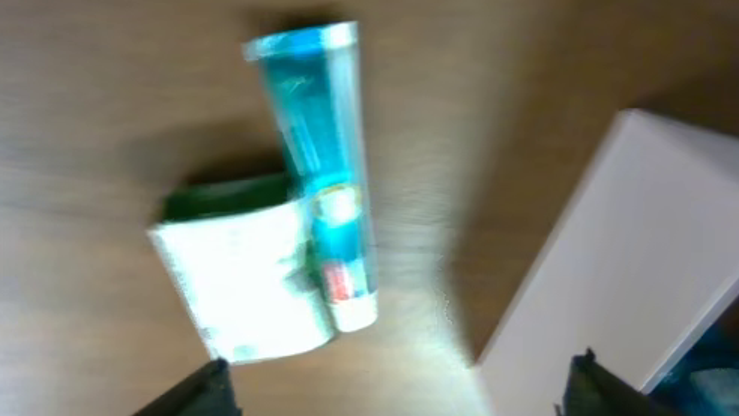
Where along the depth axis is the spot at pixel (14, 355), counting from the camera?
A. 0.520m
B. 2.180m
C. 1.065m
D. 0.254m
D
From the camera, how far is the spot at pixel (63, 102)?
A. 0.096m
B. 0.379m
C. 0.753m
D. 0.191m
D
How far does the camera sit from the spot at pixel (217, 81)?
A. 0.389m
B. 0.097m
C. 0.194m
C
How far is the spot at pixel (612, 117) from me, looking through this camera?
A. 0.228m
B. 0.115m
A
